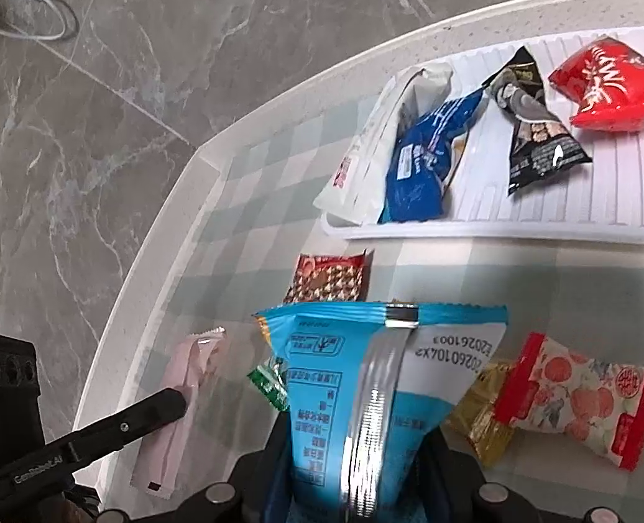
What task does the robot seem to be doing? It seems to be picking up snack packets and sorting them between the table and a white tray.
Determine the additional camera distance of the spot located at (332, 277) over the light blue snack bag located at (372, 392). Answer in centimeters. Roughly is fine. 17 cm
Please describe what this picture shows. A black gripper is seen from above over a table with a checked cloth, where colorful snack packets lie loose and in a white tray beside a grey marbled floor.
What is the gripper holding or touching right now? A light blue snack packet
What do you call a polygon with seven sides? A heptagon
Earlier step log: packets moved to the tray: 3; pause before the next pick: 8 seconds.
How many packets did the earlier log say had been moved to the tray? 3 packets
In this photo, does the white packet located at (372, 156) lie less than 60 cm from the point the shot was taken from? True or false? True
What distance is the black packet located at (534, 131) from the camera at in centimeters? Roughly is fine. 19 cm
